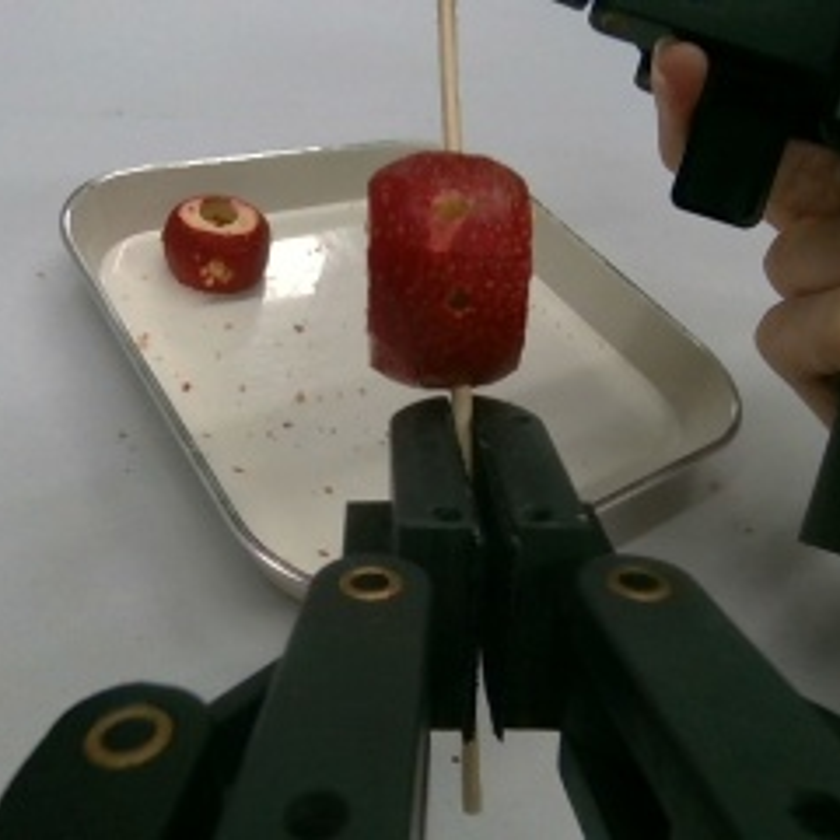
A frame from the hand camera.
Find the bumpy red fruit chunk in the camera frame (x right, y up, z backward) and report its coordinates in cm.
(0.7, 1.6, -7.9)
